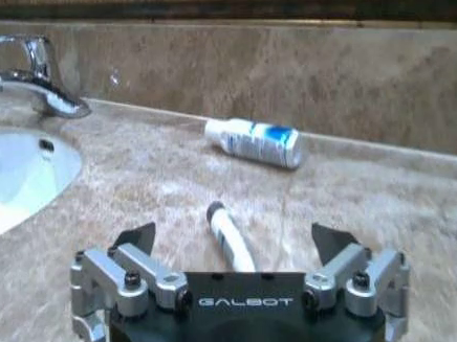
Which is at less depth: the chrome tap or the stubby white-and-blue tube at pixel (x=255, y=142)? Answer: the stubby white-and-blue tube
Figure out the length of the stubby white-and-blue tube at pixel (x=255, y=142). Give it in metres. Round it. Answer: 0.14 metres
